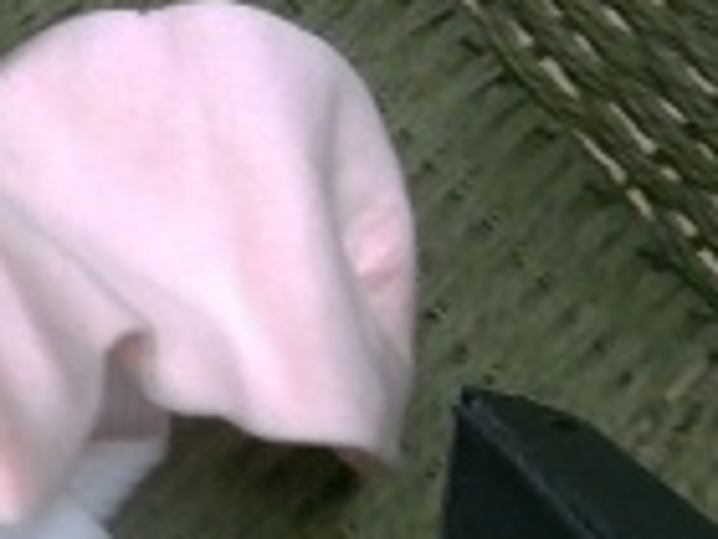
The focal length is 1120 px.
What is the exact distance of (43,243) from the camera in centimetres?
16.7

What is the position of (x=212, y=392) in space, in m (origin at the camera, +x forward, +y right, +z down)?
(0.171, -0.022, 0.019)

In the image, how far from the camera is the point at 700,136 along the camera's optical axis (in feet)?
0.88

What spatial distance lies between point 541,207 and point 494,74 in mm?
34

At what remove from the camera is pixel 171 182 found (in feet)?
0.62

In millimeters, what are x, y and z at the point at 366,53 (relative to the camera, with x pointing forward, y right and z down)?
(274, 0, -49)

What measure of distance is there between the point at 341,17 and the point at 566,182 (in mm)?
66

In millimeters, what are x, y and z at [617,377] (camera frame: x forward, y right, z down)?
(275, 57, 26)

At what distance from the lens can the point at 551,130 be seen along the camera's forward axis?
11.42 inches

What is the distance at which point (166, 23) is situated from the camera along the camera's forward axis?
0.651 ft

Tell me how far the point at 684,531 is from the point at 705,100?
0.19m

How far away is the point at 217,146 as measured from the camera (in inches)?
7.60

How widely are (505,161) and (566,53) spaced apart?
26 millimetres

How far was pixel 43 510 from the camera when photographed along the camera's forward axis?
18.0 cm

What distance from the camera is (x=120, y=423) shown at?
0.20 m

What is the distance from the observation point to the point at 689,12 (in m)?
0.25
